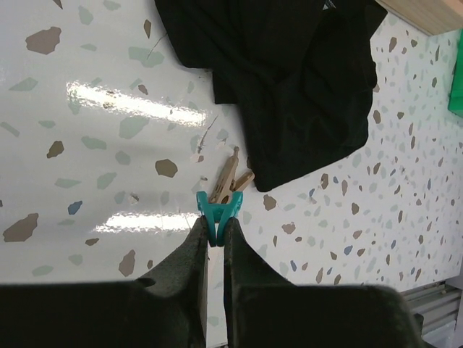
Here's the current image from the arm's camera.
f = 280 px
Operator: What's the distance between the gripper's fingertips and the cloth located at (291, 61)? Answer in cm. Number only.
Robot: 15.3
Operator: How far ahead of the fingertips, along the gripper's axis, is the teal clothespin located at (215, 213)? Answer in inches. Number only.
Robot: 0.2
